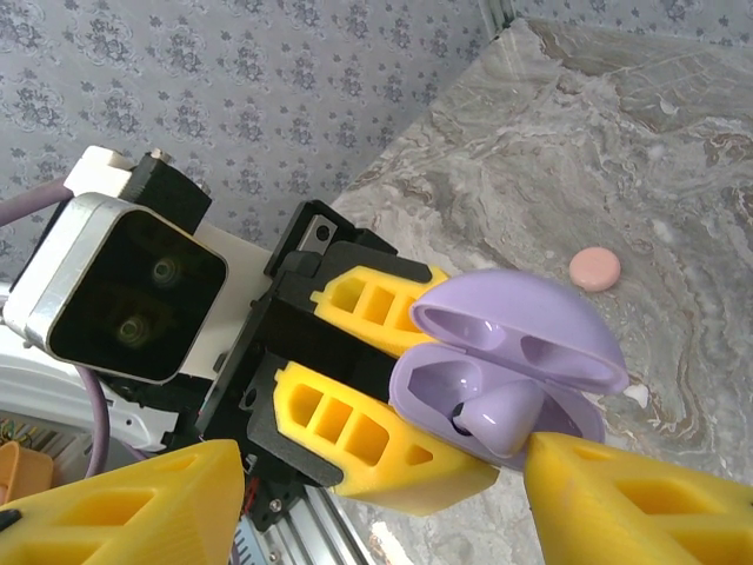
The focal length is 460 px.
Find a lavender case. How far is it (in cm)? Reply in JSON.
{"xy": [524, 346], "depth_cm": 9.9}
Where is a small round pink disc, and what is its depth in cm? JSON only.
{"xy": [594, 267], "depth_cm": 47.4}
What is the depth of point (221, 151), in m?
0.689
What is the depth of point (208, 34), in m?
0.604
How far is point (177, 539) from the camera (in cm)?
6.7
